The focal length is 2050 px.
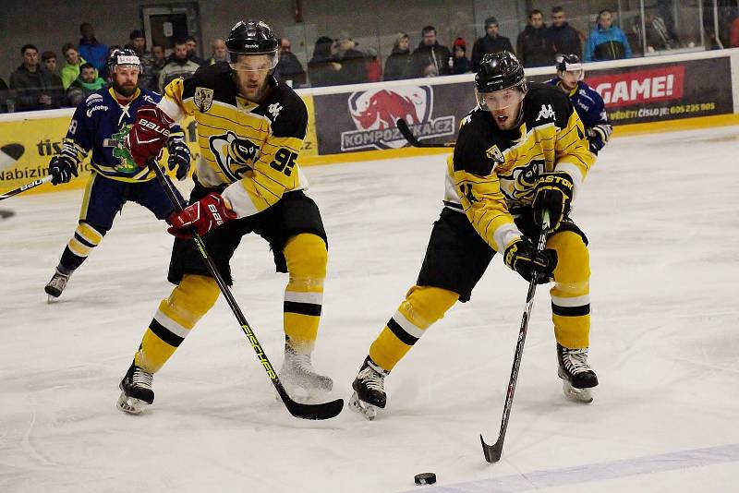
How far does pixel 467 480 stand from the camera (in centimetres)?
460

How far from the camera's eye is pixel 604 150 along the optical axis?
689 inches

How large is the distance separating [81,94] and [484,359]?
11.9 m

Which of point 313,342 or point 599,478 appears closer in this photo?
point 599,478

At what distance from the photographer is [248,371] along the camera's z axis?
671 cm

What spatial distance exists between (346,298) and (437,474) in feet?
12.7

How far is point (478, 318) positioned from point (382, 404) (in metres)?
2.15

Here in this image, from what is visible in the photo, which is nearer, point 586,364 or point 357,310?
point 586,364

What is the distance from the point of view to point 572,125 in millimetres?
5621

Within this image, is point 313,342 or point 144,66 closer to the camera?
point 313,342

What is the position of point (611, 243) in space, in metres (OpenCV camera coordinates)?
(1.19, -0.02, 10.06)

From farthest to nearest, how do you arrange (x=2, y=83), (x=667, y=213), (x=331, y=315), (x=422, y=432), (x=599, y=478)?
(x=2, y=83) > (x=667, y=213) > (x=331, y=315) > (x=422, y=432) > (x=599, y=478)

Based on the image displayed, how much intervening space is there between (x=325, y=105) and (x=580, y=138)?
1334cm

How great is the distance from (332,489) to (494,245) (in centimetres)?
99

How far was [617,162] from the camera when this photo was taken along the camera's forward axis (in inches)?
629

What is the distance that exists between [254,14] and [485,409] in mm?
18164

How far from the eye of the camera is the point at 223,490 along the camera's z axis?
471 cm

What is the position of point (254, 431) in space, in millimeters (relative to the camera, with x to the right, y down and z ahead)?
(-310, 499, 5523)

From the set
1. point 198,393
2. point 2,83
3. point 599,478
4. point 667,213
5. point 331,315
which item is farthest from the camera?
point 2,83

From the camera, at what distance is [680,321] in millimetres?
7148

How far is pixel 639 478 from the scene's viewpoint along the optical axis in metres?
4.49

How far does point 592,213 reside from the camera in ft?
38.7

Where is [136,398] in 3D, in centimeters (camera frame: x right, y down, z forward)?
(-67, 43, 586)
